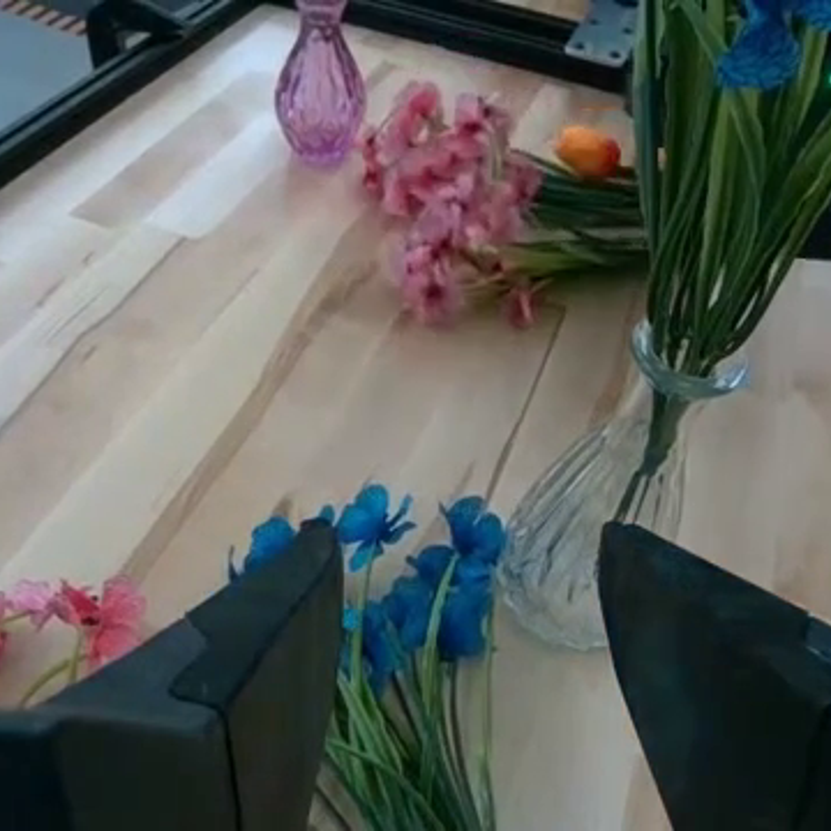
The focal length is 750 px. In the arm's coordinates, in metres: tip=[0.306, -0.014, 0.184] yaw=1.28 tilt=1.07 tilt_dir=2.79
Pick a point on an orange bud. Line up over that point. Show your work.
Orange bud: at (589, 151)
Going straight down, the gripper lands: below the picture
Offset right in the picture ≈ 0.126 m
Offset up in the picture ≈ 0.397 m
Picture right, in the arm's axes = (cos(yaw), sin(yaw)) = (cos(1.28), sin(1.28)) = (0.287, 0.958)
Picture up, in the arm's axes = (-sin(yaw), cos(yaw)) = (-0.958, 0.287)
Move = offset right · picture right + offset up · picture up = 0.126 · (0.287, 0.958) + 0.397 · (-0.958, 0.287) = (-0.344, 0.235) m
Target = tip + move = (0.306, -0.014) + (-0.344, 0.235) = (-0.038, 0.221) m
Length of the move = √((-0.344)² + 0.235²) = 0.417 m
Lined up to begin with (within 0.02 m)? 0.417 ≥ 0.02, so no
